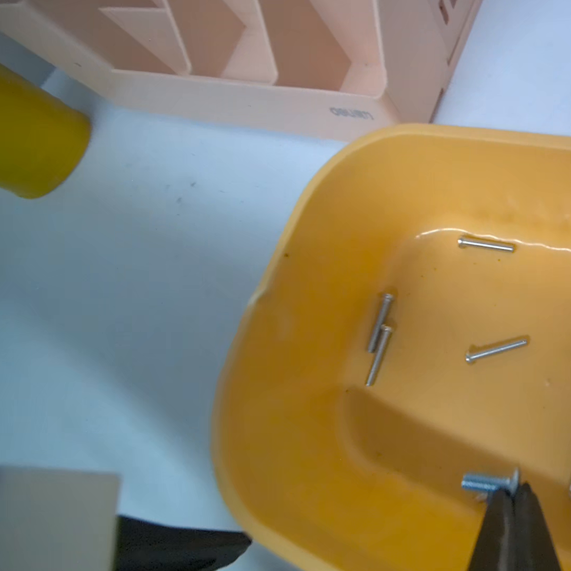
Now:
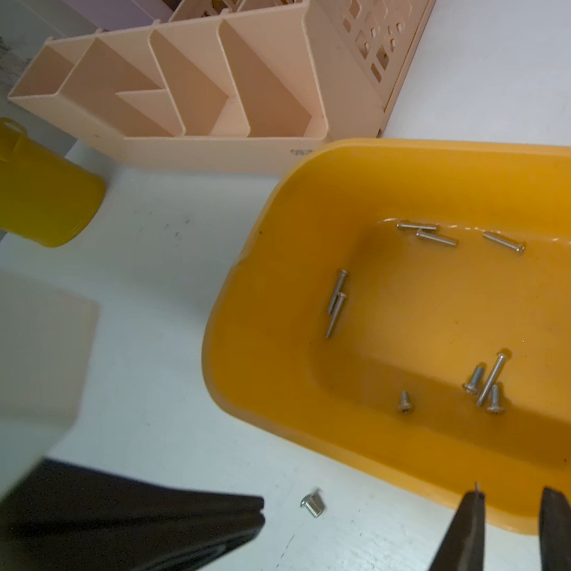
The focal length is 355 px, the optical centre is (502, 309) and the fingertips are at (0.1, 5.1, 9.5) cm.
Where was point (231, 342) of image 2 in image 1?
[248, 405]
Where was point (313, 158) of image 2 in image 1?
[362, 146]
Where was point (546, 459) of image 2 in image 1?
out of view
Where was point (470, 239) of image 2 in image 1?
[560, 264]
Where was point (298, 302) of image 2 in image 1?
[333, 333]
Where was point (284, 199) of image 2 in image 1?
[318, 205]
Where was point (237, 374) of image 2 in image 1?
[254, 451]
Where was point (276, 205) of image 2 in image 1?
[307, 214]
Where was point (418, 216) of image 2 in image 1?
[487, 228]
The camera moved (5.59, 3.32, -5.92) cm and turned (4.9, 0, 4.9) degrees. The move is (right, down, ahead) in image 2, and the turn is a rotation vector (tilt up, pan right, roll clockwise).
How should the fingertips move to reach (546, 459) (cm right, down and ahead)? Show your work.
In image 1: out of view, so can't triangulate
Depth by eye: about 19.5 cm
Right of the camera: about 2.4 cm
Down from the camera: about 7.7 cm
From the fingertips = (right, down, depth) - fingertips = (2.4, 7.7, 19.5) - (0.1, 5.1, 9.5) = (2.3, 2.6, 10.0) cm
Between the fingers? no
